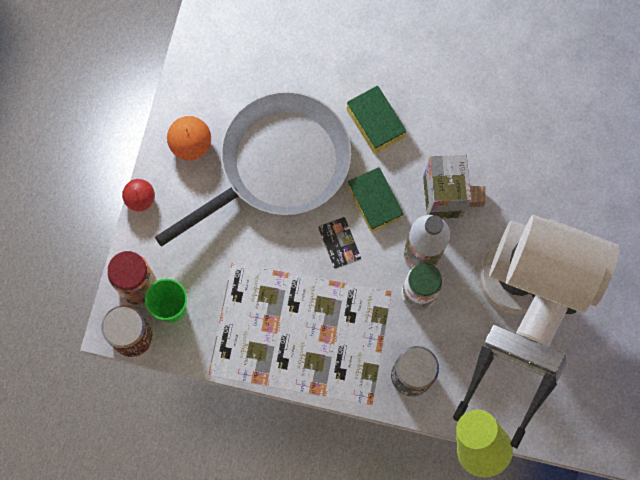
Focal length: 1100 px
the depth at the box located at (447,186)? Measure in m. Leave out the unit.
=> 1.94
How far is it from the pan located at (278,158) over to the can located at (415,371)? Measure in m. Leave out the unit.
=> 0.49
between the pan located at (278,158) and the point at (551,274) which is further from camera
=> pan located at (278,158)
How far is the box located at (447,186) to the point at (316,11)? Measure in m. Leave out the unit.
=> 0.47
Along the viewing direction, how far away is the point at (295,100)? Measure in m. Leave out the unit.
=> 2.07
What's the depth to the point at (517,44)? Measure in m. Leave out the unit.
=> 2.13
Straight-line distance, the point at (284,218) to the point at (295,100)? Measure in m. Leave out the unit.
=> 0.22
